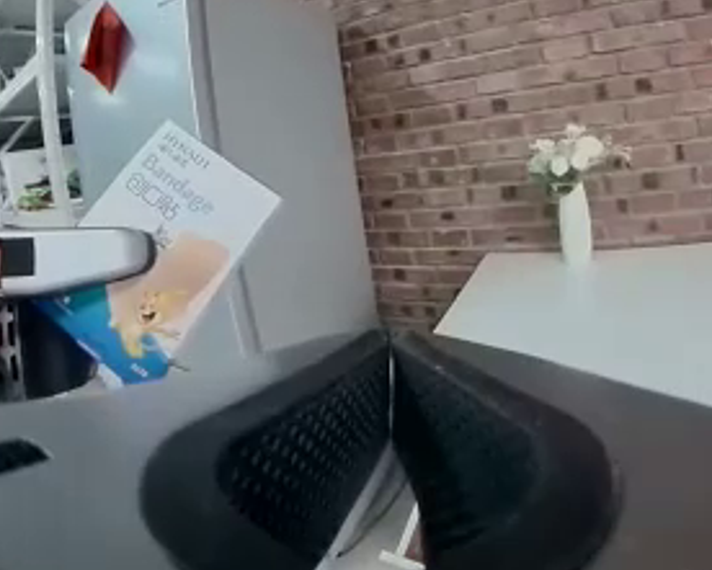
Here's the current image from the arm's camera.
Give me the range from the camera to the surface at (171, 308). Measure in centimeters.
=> 21.1 centimeters.
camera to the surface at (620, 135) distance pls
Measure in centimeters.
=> 75.1 centimeters.
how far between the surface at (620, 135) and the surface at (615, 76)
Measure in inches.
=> 5.7 inches.
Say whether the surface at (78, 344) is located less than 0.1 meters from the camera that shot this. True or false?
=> False.
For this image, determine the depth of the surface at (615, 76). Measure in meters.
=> 0.696 meters.
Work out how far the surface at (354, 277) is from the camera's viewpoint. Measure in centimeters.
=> 110.6 centimeters.
